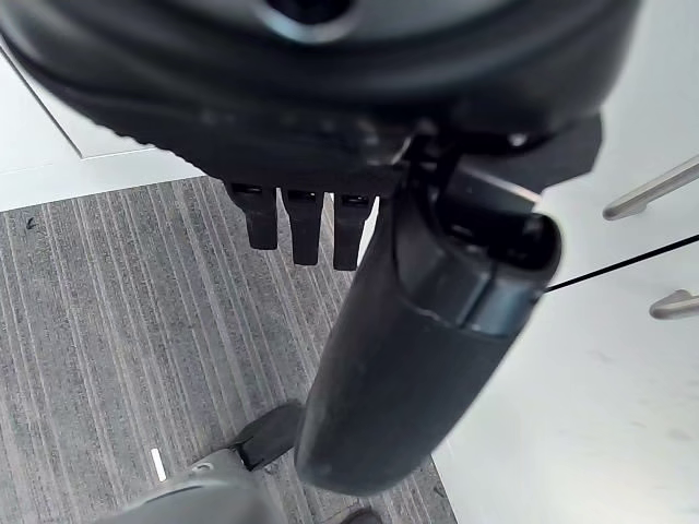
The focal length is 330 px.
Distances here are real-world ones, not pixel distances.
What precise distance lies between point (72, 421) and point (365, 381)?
659 mm

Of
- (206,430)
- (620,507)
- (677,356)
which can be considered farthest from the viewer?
(206,430)

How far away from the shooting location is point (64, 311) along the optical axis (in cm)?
53.5

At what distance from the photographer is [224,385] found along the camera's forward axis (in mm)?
563

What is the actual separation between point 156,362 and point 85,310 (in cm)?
14.3

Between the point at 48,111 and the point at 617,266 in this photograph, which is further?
the point at 48,111

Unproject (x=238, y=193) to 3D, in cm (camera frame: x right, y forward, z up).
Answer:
(-4.2, 11.0, 2.7)

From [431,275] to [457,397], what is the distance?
2.7 centimetres

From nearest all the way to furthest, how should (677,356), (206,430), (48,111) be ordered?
(677,356), (48,111), (206,430)

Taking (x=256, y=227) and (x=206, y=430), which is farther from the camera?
(x=206, y=430)

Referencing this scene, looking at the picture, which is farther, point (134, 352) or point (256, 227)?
point (134, 352)

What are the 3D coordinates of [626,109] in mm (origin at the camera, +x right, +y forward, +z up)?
(139, 176, 88)

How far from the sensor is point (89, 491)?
48.7cm

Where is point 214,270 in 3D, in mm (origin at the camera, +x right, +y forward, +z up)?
(-276, 606, 9)

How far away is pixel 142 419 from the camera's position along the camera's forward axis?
525 mm

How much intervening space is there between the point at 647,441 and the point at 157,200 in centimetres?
74.6

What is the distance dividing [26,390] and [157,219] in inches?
12.85

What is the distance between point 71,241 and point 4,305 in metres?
0.134

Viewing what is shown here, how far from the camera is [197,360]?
0.563 meters

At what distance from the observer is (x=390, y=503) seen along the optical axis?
0.578 m

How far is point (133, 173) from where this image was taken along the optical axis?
590 mm

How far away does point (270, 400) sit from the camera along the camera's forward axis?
0.572 metres

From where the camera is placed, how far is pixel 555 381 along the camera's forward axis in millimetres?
306
